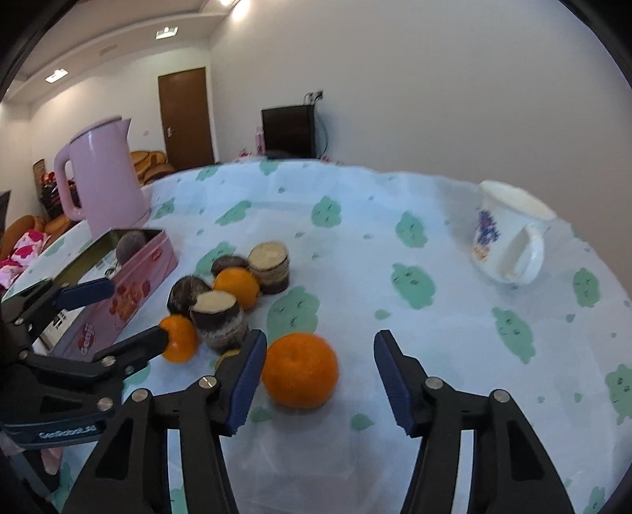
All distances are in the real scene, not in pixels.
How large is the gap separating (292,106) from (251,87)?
1.102m

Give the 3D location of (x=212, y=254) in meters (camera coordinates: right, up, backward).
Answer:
(-0.131, 0.023, -0.277)

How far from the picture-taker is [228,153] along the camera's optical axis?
3236 mm

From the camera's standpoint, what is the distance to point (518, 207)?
0.171 m

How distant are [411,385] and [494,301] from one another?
197mm

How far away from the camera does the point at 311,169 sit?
363mm

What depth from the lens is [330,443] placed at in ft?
0.383

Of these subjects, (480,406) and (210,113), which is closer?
(480,406)

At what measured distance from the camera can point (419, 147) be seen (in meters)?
1.120

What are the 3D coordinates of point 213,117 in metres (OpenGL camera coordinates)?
(-1.830, 2.666, -3.265)

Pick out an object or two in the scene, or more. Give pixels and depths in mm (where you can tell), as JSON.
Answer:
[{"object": "white mug", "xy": [510, 233], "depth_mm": 189}, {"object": "pink kettle", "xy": [105, 178]}]

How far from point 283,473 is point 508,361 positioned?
188 millimetres

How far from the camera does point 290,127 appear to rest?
66.33 inches

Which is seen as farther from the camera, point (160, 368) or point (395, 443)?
point (160, 368)

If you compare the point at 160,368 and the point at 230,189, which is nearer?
the point at 160,368

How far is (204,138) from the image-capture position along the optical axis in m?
3.454

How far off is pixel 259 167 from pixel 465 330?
387 millimetres

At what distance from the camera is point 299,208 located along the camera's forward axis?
352 millimetres
